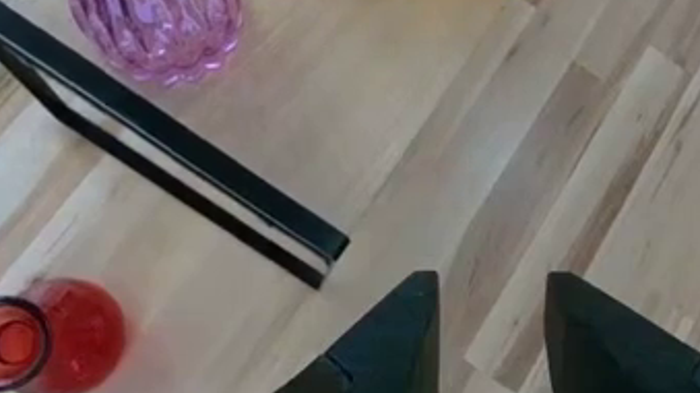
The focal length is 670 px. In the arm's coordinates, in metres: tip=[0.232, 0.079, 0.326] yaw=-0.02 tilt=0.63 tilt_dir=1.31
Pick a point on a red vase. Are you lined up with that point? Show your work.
Red vase: at (36, 340)
Where the gripper would land if it went straight down: (367, 347)
Error right in the image ~ -0.163 m
Error up in the image ~ 0.000 m
Image right, in the arm's axes = (cos(yaw), sin(yaw)) = (cos(-0.02), sin(-0.02)) = (1.000, -0.020)
Image up, in the arm's axes = (-sin(yaw), cos(yaw)) = (0.020, 1.000)
Move = error right * image right + error up * image up = -0.163 * (1.000, -0.020) + 0.000 * (0.020, 1.000) = (-0.163, 0.003) m
Goal = tip + move = (0.232, 0.079) + (-0.163, 0.003) = (0.069, 0.082) m
Distance to move = sqrt((-0.163)**2 + 0.003**2) = 0.163 m
Lined up (within 0.02 m)? 0.163 >= 0.02, so no
